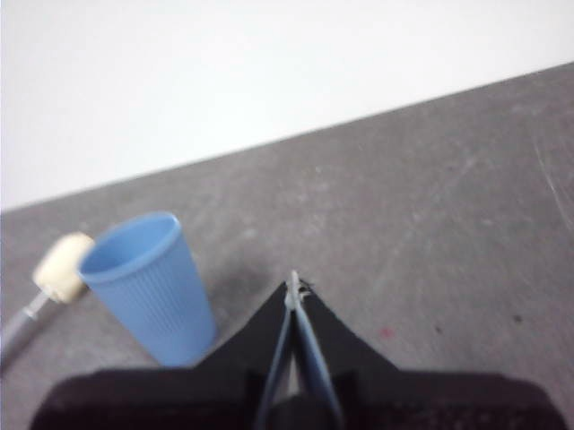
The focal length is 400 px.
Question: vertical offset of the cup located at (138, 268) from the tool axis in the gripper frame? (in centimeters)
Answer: Down by 6.3 centimeters.

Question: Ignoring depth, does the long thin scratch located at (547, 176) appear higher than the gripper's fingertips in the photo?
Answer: Yes.

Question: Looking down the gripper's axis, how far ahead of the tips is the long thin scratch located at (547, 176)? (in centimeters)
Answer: Approx. 27.8 centimeters.

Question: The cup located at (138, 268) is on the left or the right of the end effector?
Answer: Left.

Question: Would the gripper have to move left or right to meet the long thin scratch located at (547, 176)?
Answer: Right.

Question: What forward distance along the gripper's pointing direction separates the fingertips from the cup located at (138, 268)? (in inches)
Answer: Approx. 5.1 inches.

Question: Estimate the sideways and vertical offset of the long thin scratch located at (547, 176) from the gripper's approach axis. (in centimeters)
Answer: Right by 25.5 centimeters; down by 4.1 centimeters.

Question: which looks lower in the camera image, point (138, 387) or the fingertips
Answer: Point (138, 387).

